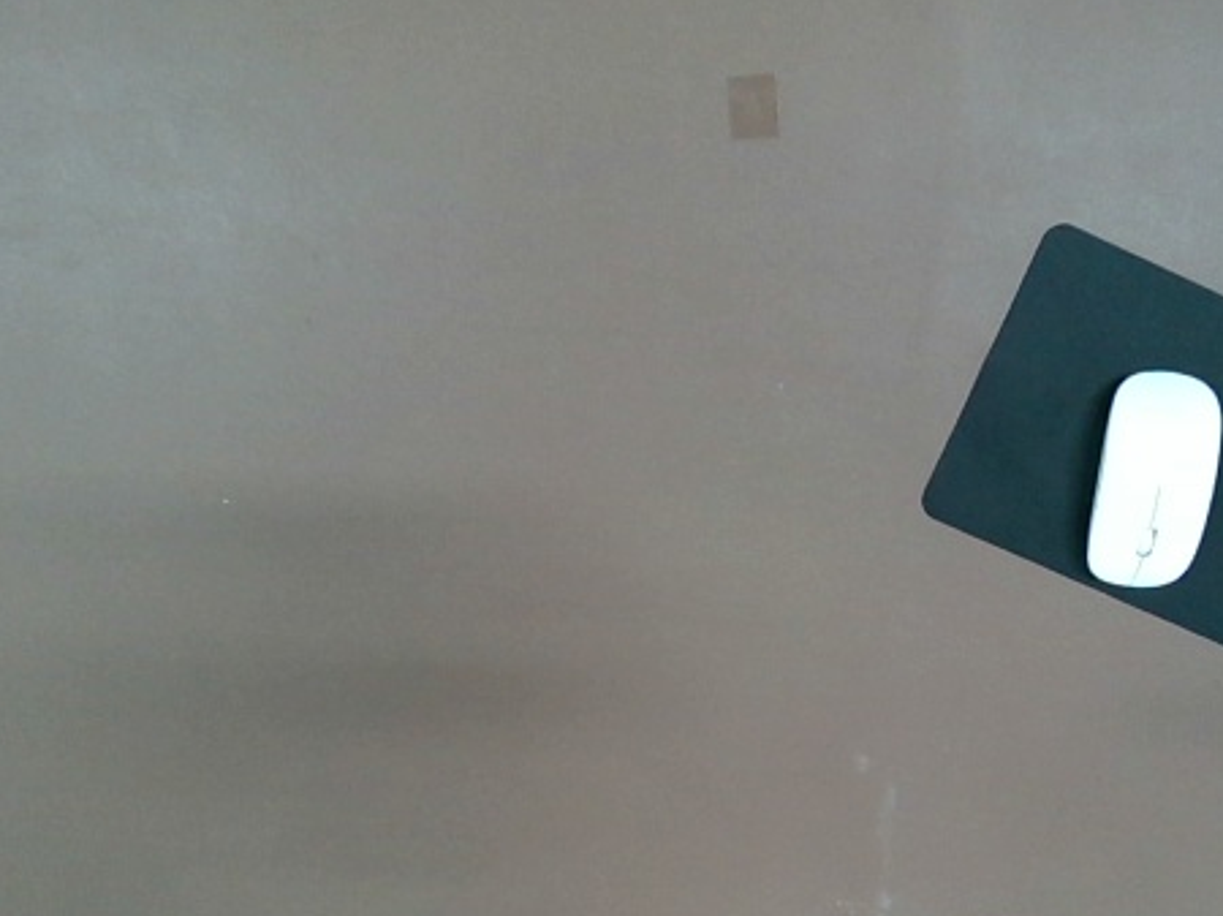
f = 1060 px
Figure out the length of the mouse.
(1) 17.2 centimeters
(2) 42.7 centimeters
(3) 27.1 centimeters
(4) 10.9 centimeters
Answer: 4
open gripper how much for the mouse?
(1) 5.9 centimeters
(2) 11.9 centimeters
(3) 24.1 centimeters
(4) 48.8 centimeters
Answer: 1
